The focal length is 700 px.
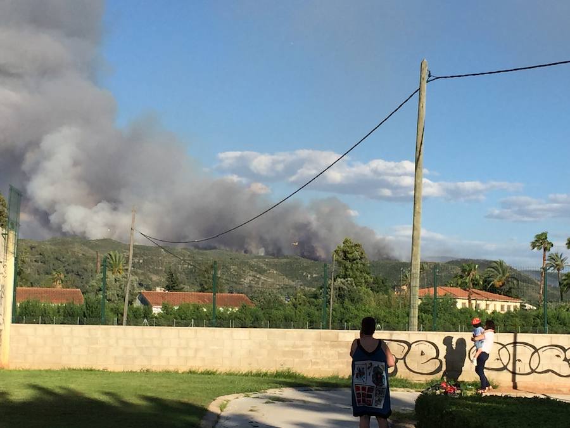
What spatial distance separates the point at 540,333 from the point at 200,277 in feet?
42.7

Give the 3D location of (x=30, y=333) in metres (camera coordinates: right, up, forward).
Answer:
(-7.09, -3.32, 19.53)

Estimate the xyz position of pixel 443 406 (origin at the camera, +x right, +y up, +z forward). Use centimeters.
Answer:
(186, -227, 824)

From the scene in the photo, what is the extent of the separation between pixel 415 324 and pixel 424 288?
3.49m

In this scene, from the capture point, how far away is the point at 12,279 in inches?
789

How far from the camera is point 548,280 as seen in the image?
2147cm

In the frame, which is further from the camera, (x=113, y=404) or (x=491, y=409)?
(x=113, y=404)

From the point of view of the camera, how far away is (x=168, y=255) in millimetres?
32688

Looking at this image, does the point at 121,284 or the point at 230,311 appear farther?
the point at 121,284

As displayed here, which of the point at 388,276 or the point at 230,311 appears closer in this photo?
the point at 230,311

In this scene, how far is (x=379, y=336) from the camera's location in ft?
61.0

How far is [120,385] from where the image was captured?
15.2 metres

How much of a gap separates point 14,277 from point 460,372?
504 inches

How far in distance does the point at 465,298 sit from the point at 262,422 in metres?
31.6

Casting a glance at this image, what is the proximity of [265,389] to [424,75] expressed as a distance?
9213 mm

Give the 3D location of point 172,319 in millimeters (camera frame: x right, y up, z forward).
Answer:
(-4607, -4308, 28688)

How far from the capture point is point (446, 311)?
25.8 m

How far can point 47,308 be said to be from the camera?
2616 centimetres

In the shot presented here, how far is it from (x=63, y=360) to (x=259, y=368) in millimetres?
5480

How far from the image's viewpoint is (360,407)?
336 inches

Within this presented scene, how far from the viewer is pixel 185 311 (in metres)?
28.1

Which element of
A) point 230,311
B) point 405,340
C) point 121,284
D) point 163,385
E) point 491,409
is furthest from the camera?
point 121,284

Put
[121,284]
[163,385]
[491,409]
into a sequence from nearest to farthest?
[491,409] < [163,385] < [121,284]
